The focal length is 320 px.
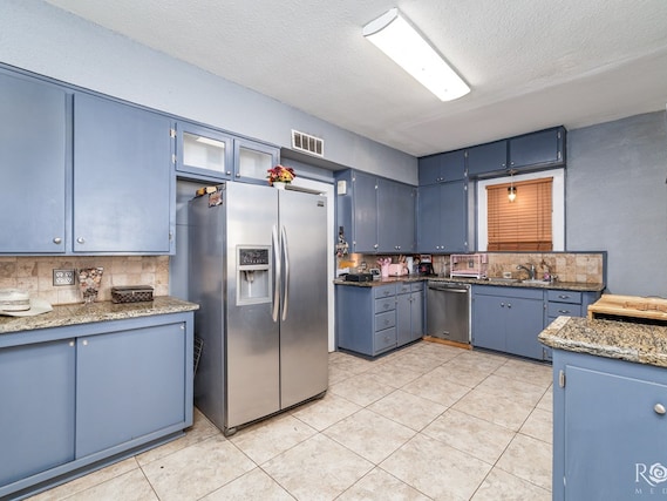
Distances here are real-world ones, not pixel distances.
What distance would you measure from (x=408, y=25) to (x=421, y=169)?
318cm

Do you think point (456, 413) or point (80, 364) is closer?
point (80, 364)

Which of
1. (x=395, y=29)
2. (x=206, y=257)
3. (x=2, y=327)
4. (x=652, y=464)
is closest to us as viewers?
(x=652, y=464)

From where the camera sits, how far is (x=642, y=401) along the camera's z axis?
1142 mm

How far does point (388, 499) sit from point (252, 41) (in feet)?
9.81

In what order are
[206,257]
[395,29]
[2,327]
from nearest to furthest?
[2,327], [395,29], [206,257]

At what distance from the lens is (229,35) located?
220 cm

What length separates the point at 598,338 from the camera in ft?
4.20

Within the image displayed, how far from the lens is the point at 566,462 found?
1.28 meters

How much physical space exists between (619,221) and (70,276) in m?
5.36

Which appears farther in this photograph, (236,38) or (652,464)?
(236,38)

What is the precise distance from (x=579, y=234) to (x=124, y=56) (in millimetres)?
4906

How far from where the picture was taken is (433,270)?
5150 millimetres

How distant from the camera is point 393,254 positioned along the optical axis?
4.82m

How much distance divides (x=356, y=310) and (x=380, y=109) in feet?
7.59

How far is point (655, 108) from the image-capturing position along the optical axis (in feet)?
10.8

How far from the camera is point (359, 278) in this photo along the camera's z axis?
12.9 ft

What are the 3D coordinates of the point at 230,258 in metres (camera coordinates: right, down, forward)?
(-0.73, 0.06, 2.27)

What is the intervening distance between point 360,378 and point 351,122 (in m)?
2.83

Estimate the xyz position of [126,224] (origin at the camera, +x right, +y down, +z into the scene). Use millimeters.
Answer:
(-1437, -178, 2217)

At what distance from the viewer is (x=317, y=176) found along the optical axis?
3.94 meters

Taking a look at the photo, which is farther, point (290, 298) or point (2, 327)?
point (290, 298)

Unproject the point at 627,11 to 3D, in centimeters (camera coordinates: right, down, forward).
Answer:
(183, -149, 195)
